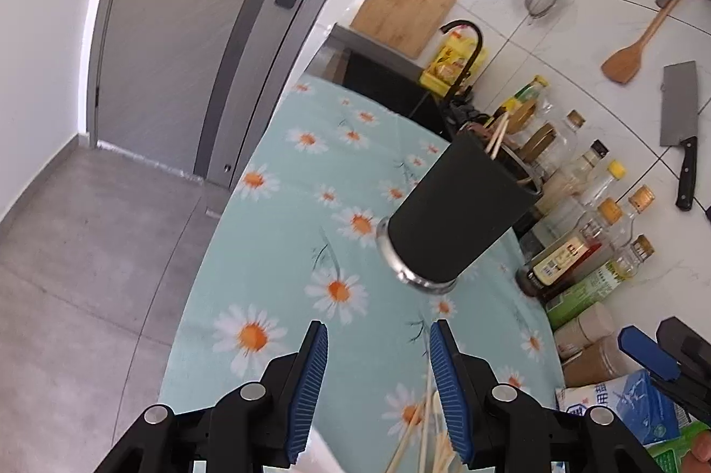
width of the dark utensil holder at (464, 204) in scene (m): 0.099
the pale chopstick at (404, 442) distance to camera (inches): 9.4
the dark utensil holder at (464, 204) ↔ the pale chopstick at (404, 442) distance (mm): 219
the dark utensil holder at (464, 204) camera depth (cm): 30.5
